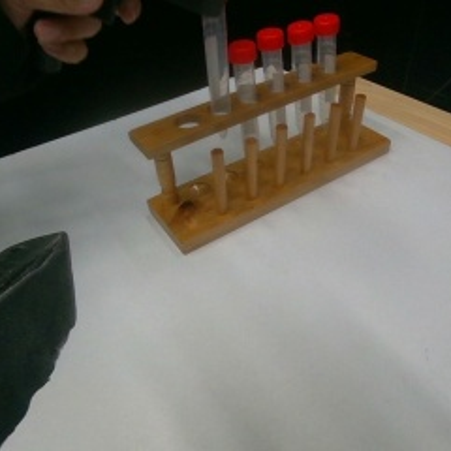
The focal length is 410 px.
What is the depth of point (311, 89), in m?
0.354
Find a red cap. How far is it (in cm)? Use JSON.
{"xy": [301, 29], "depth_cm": 32.6}
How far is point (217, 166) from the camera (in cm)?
31.1
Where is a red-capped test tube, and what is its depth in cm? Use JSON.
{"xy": [243, 46], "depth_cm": 30.5}
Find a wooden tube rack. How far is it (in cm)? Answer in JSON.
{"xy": [202, 209], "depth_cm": 34.8}
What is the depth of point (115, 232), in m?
0.358
